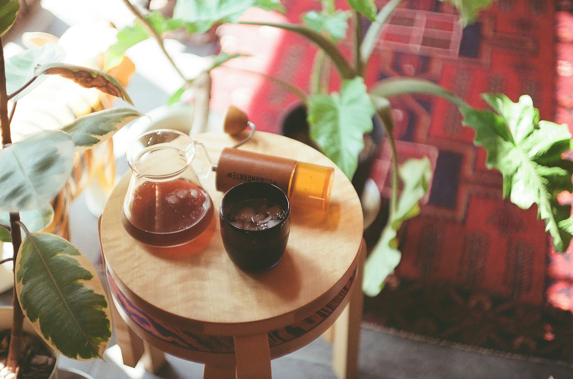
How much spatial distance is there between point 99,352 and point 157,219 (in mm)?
213

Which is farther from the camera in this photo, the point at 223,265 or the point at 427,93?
the point at 427,93

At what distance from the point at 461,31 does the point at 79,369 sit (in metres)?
2.03

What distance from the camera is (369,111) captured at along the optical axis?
97cm

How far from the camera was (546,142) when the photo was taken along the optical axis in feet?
3.00

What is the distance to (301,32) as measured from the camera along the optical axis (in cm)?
117

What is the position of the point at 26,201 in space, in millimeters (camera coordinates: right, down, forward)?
(-265, 13, 475)

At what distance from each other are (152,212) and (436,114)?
1424 millimetres

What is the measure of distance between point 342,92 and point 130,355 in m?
0.72

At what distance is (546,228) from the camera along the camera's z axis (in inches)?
35.0

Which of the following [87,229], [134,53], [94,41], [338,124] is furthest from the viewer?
[134,53]

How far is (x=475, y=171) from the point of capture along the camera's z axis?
1687 millimetres

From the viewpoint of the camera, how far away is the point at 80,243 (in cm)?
148

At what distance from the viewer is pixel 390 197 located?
5.24ft

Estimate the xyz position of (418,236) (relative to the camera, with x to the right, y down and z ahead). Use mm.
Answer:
(430, 154, 1524)

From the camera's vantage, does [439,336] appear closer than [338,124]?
No

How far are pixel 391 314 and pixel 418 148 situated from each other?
0.68 metres

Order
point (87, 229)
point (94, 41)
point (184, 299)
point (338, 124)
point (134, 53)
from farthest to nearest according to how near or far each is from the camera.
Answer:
point (134, 53), point (87, 229), point (94, 41), point (338, 124), point (184, 299)

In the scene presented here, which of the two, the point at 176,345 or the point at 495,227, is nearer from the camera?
the point at 176,345

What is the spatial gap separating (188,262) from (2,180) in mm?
317

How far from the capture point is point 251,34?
84.4 inches

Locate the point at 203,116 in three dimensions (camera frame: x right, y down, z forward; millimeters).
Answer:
(-207, -182, 1167)

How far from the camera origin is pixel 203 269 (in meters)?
0.74
